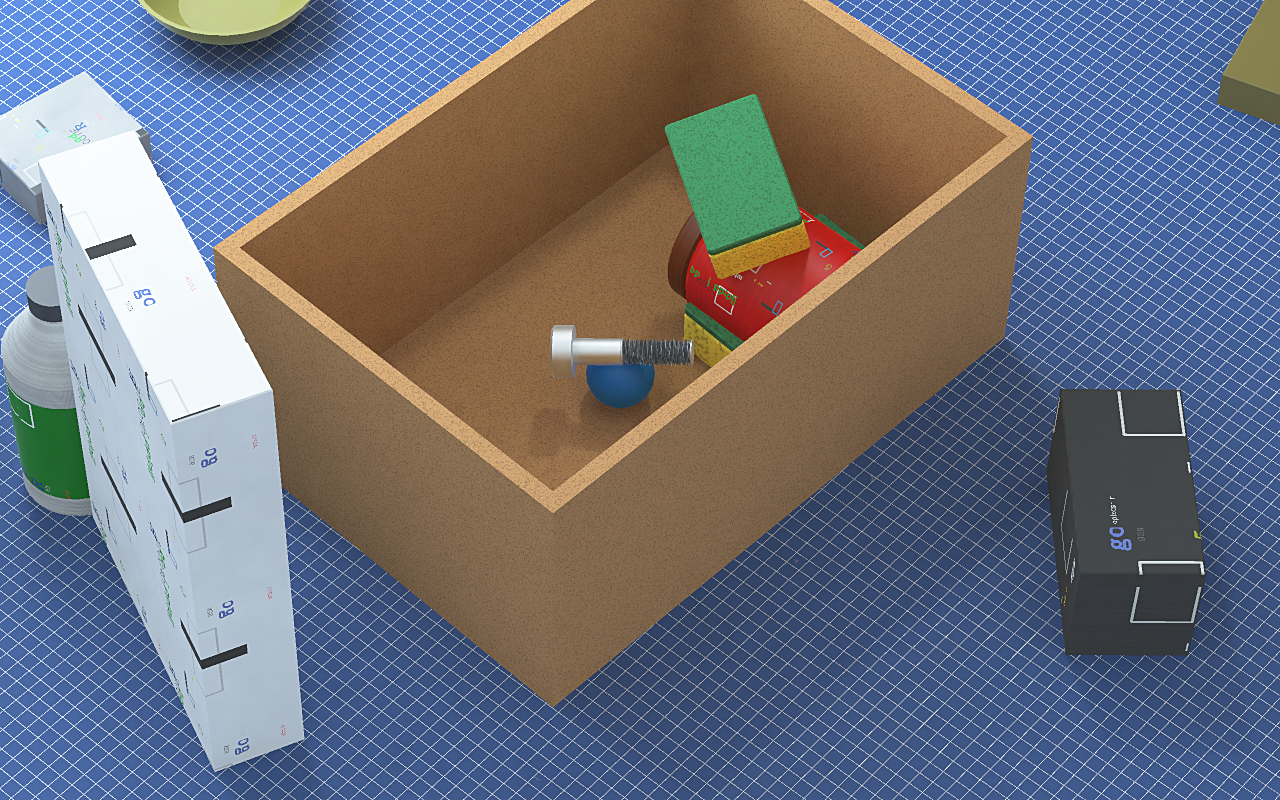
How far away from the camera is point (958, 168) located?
2.08 m

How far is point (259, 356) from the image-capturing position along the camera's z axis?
2.00m

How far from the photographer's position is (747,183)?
6.741ft

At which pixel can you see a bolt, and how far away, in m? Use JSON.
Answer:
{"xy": [611, 351], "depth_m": 2.073}

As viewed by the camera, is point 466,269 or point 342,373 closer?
point 342,373

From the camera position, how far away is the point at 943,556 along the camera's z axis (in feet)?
6.73

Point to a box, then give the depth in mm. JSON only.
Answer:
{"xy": [176, 447], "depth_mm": 1738}

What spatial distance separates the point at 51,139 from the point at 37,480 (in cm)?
26.4

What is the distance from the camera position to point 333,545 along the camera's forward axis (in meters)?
2.05

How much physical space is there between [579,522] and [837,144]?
380 mm

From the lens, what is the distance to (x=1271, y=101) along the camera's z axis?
7.432 ft

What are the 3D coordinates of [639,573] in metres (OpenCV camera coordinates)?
(0.000, 0.094, 1.965)

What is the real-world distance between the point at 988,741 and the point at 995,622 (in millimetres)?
81

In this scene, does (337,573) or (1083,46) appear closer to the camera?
(337,573)

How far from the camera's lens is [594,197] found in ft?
7.29

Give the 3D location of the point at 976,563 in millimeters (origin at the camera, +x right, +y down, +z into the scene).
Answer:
(190, 92, 2048)

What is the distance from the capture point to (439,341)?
7.036ft

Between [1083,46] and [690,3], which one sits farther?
[1083,46]

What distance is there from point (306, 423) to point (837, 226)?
358 mm
